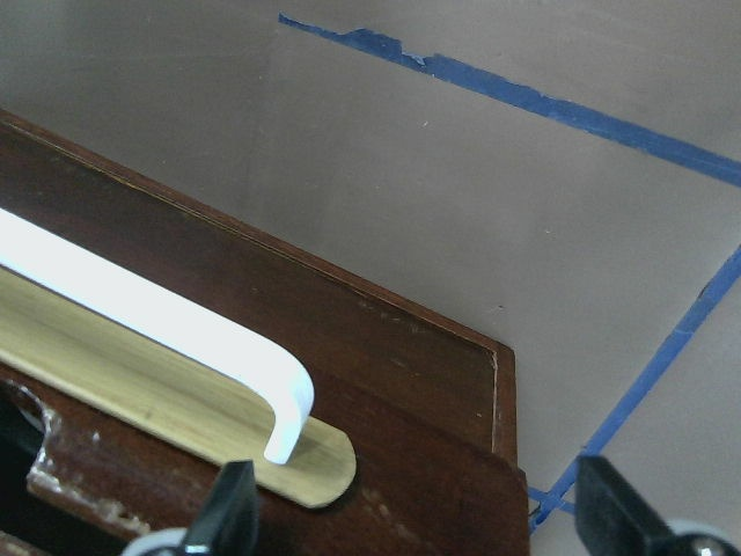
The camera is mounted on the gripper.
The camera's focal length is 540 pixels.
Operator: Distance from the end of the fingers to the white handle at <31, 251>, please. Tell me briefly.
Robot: The straight-line distance between the gripper tips and the white handle at <31, 251> is 0.126 meters.
